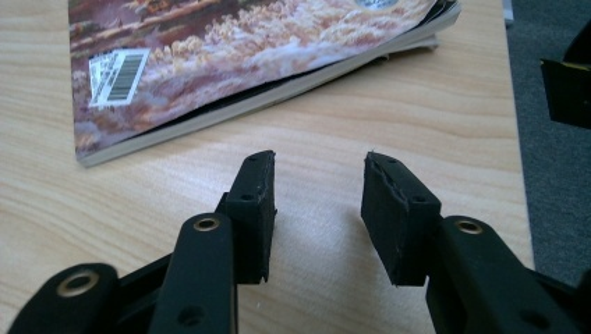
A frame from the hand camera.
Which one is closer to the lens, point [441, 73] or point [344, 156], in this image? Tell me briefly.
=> Closer: point [344, 156]
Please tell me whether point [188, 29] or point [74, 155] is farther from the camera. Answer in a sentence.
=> I think point [188, 29].
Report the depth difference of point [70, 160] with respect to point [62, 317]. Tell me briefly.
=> Estimated 3.2 inches.
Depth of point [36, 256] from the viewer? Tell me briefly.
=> Roughly 4.2 inches from the viewpoint.
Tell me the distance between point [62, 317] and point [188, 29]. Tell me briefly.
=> approx 6.0 inches
